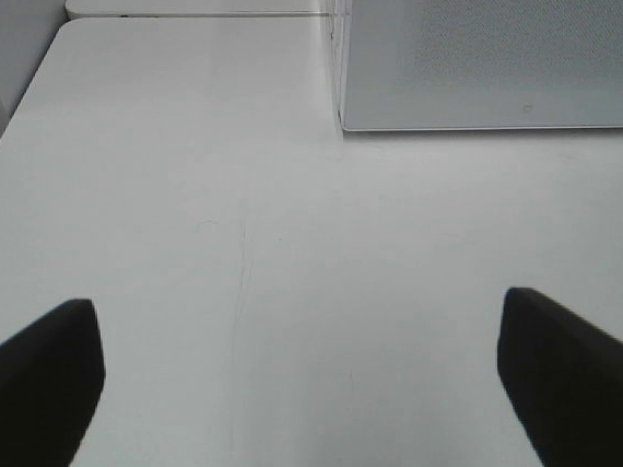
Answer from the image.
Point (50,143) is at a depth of 52 cm.
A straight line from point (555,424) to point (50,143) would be 53 cm long.
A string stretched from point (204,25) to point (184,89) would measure 13 cm.
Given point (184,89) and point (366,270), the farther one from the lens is point (184,89).
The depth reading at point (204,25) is 66 cm.
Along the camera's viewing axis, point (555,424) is 10 cm out.
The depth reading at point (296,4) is 69 cm.
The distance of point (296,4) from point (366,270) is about 42 cm.
